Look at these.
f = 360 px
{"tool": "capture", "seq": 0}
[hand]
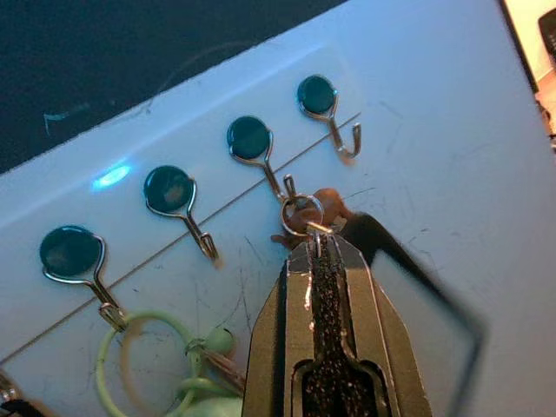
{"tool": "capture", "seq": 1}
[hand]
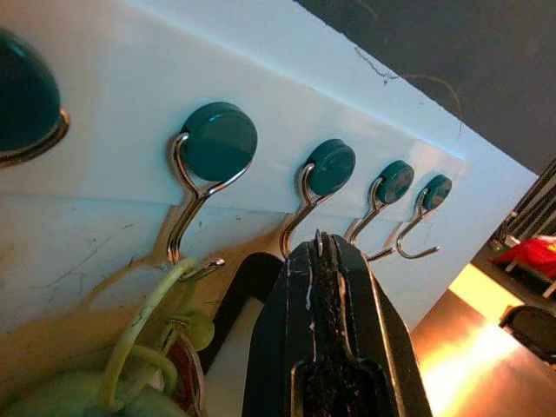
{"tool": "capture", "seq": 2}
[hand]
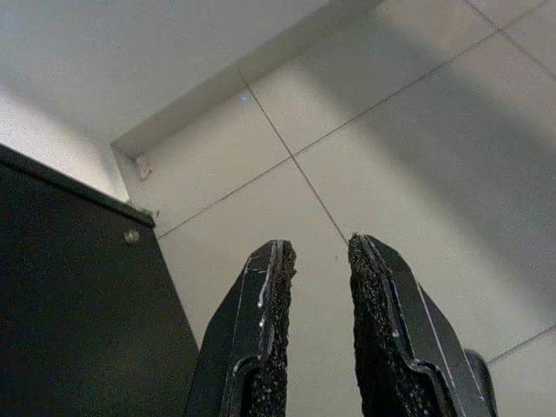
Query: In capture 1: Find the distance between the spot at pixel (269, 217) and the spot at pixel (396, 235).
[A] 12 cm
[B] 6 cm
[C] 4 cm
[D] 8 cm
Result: A
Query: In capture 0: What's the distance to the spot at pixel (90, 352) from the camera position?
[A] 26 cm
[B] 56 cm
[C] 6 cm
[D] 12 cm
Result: D
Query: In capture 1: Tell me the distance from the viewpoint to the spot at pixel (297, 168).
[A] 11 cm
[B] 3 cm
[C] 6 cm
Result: A
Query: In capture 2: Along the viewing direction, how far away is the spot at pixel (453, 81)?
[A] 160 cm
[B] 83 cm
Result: B
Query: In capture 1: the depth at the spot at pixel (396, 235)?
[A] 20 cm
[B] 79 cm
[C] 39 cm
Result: A
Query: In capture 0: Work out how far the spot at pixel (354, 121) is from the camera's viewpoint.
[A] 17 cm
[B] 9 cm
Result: A
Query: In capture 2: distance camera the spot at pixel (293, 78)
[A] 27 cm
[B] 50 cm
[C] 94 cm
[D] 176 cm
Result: C
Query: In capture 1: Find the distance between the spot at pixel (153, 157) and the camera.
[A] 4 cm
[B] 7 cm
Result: B
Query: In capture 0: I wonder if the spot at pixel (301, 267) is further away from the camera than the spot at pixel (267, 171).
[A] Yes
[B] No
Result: B
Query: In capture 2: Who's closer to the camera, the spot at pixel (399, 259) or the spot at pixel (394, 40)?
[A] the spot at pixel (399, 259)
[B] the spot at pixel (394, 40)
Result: A
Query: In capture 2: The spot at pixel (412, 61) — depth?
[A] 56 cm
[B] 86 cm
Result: B
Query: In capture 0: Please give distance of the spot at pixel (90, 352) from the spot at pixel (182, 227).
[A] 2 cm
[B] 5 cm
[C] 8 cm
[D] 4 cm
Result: B
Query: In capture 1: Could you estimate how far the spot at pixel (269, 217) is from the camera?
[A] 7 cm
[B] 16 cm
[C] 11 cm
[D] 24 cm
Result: C
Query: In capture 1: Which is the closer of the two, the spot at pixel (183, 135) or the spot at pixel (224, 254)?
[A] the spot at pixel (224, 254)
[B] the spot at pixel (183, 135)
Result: B
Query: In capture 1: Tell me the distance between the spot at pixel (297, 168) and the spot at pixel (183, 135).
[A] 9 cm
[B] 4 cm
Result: B
